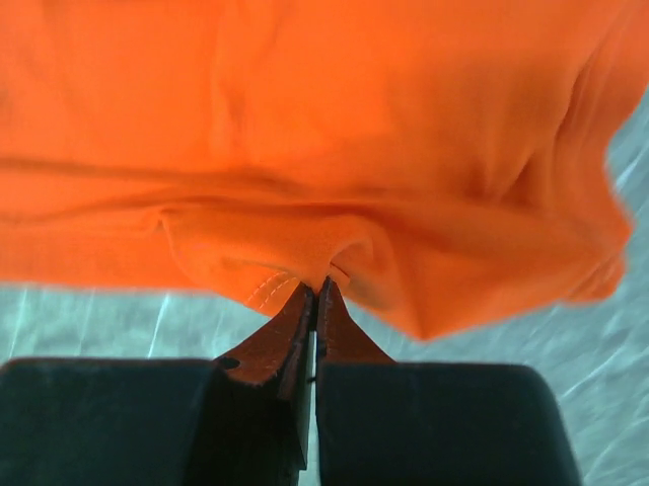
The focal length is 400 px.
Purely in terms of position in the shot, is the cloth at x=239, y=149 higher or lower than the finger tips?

Higher

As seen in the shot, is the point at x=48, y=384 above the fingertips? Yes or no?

No

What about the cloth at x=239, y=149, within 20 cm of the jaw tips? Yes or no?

Yes

